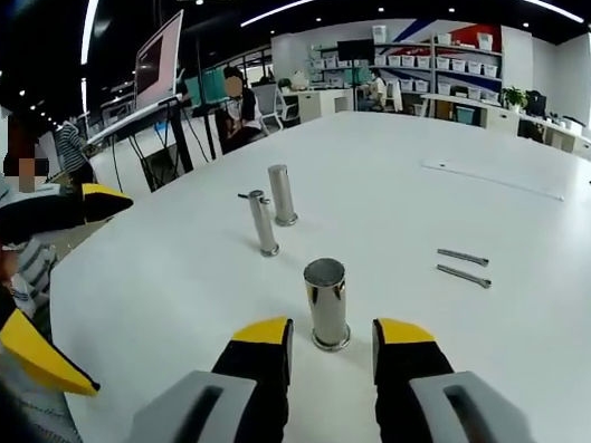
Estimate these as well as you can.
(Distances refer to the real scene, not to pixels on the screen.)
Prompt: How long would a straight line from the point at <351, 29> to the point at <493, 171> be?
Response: About 587.1 cm

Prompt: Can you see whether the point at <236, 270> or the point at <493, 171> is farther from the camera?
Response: The point at <493, 171>

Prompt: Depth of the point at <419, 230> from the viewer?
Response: About 22.0 cm

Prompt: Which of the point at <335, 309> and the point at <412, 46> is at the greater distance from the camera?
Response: The point at <412, 46>

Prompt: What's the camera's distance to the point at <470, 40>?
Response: About 267.2 cm

